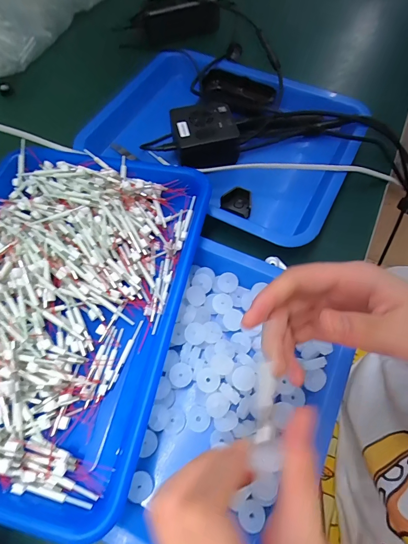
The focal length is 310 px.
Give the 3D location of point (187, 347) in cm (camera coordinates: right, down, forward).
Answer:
(-1.6, 7.2, 29.8)

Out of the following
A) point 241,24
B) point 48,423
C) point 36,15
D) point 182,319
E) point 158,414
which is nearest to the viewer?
point 48,423

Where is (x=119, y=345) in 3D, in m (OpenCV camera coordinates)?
(-0.076, 0.066, 0.280)

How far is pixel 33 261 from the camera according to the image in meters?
0.303

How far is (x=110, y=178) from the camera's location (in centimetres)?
33.3

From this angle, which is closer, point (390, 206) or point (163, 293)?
point (163, 293)

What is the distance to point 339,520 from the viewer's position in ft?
1.223

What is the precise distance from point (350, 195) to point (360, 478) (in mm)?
349

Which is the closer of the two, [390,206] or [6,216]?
[6,216]

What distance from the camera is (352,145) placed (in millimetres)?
394

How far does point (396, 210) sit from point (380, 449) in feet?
1.064

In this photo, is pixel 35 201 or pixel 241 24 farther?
pixel 241 24

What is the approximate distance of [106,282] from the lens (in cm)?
29.3

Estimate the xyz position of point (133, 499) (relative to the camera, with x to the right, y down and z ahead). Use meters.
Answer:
(-0.057, 0.184, 0.253)

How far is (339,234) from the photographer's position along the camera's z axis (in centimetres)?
45.0

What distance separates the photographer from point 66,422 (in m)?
0.250

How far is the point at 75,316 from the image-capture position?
283 millimetres

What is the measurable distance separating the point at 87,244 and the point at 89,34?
476 millimetres

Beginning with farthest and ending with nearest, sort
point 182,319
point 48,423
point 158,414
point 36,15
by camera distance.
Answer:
point 36,15
point 182,319
point 158,414
point 48,423

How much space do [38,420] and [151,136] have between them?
404mm

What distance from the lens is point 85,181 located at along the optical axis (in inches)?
13.28

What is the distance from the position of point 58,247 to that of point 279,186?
0.886 ft

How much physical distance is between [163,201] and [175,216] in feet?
0.068
